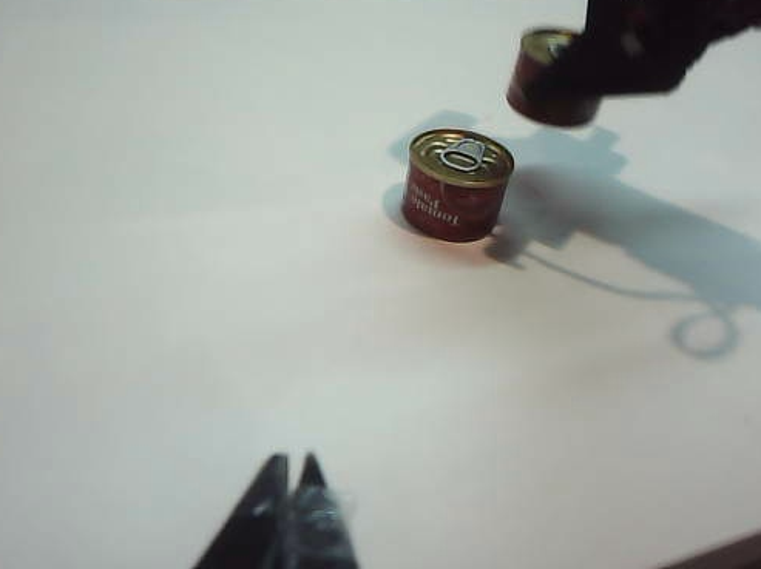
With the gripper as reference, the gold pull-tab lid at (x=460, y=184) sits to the right.
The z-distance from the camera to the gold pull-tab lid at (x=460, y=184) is 13.5 inches.
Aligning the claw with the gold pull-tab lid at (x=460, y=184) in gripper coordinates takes 2.2 inches to the right and 3.2 inches down.
